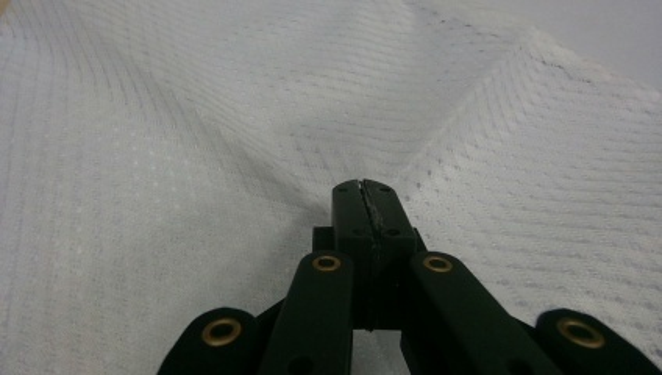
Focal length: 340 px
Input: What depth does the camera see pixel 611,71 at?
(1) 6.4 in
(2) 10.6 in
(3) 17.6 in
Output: (1) 6.4 in
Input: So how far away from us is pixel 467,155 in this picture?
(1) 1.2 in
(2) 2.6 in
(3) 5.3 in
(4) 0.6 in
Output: (3) 5.3 in
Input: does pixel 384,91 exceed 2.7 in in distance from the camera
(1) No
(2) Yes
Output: (2) Yes
